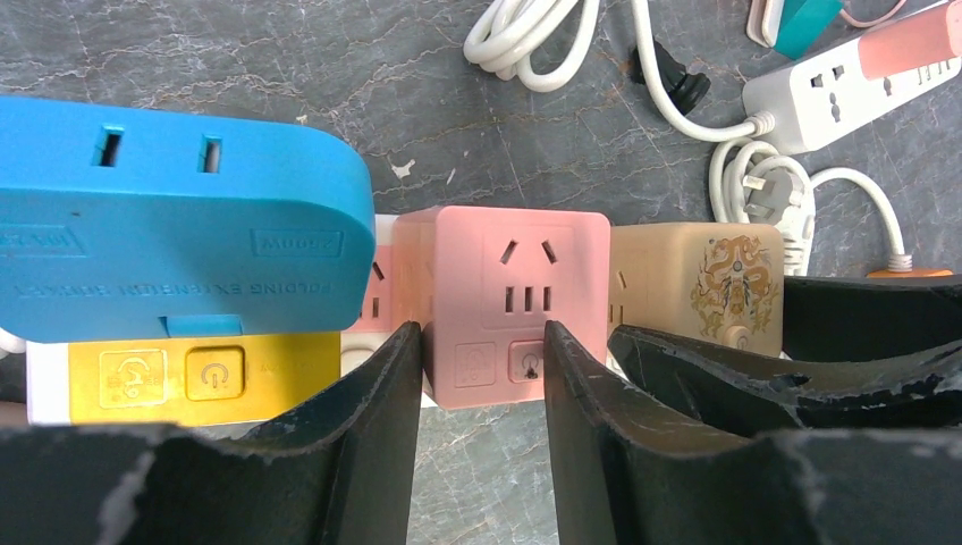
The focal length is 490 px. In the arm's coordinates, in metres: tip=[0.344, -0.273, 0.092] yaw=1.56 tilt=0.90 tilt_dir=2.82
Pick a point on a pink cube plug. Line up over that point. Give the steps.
Pink cube plug: at (516, 284)
Spot straight below the gripper: (482, 335)
Error right in the picture ≈ 0.009 m
Error up in the picture ≈ 0.016 m
Picture right, in the arm's axes = (cos(yaw), sin(yaw)) = (cos(1.56), sin(1.56)) = (0.011, 1.000)
Picture up, in the arm's axes = (-sin(yaw), cos(yaw)) = (-1.000, 0.011)
Move = error right × picture right + error up × picture up = 0.009 × (0.011, 1.000) + 0.016 × (-1.000, 0.011) = (-0.016, 0.009) m
Target = tip + move = (0.344, -0.273) + (-0.016, 0.009) = (0.328, -0.264) m
Distance to move = √((-0.016)² + 0.009²) = 0.018 m
Already lined up (within 0.02 m)? 0.018 < 0.02, so yes
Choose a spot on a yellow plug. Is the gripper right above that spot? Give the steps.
Yellow plug: at (204, 369)
Spot straight below the gripper: (482, 335)
Error right in the picture ≈ -0.073 m
Error up in the picture ≈ -0.003 m
Picture right, in the arm's axes = (cos(yaw), sin(yaw)) = (cos(1.56), sin(1.56)) = (0.011, 1.000)
Picture up, in the arm's axes = (-sin(yaw), cos(yaw)) = (-1.000, 0.011)
Move = error right × picture right + error up × picture up = -0.073 × (0.011, 1.000) + (-0.003) × (-1.000, 0.011) = (0.002, -0.073) m
Target = tip + move = (0.344, -0.273) + (0.002, -0.073) = (0.346, -0.346) m
Distance to move = √(0.002² + (-0.073)²) = 0.073 m
Lined up (within 0.02 m)? 0.073 ≥ 0.02, so no
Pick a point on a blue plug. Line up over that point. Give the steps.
Blue plug: at (170, 204)
Spot straight below the gripper: (482, 335)
Error right in the picture ≈ -0.069 m
Error up in the picture ≈ 0.032 m
Picture right, in the arm's axes = (cos(yaw), sin(yaw)) = (cos(1.56), sin(1.56)) = (0.011, 1.000)
Picture up, in the arm's axes = (-sin(yaw), cos(yaw)) = (-1.000, 0.011)
Move = error right × picture right + error up × picture up = -0.069 × (0.011, 1.000) + 0.032 × (-1.000, 0.011) = (-0.033, -0.069) m
Target = tip + move = (0.344, -0.273) + (-0.033, -0.069) = (0.311, -0.342) m
Distance to move = √((-0.033)² + (-0.069)²) = 0.076 m
Already lined up (within 0.02 m)? 0.076 ≥ 0.02, so no
